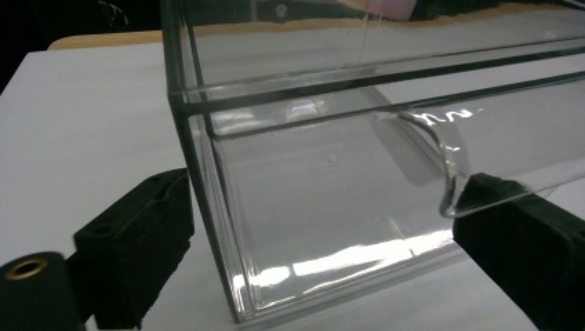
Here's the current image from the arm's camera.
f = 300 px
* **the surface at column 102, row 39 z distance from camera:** 0.35 m.
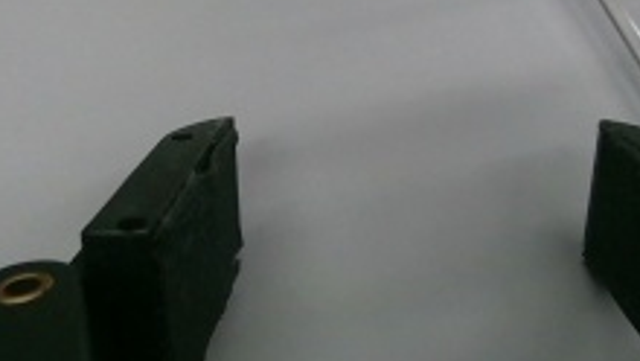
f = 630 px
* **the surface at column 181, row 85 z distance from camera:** 0.13 m.
